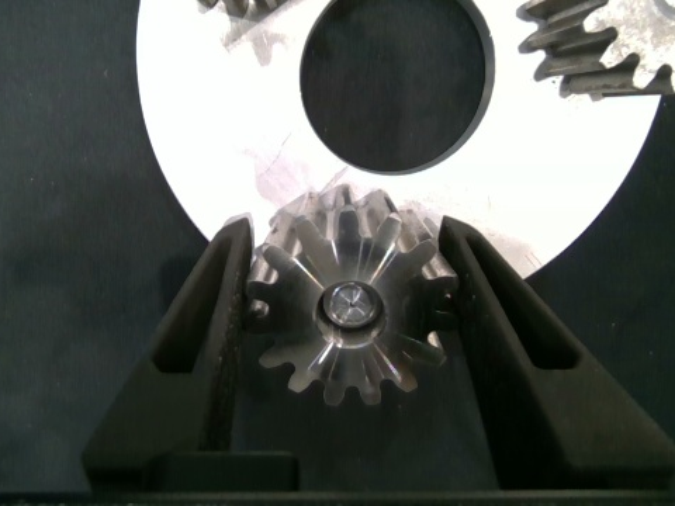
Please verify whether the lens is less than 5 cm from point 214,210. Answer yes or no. no
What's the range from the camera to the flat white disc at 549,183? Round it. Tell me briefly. Estimated at 13 cm.
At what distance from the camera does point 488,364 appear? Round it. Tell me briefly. Estimated at 9 cm.
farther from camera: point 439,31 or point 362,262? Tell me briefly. Point 439,31, by depth.
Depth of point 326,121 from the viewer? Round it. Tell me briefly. Its depth is about 13 cm.
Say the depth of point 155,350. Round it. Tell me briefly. That's 8 cm.
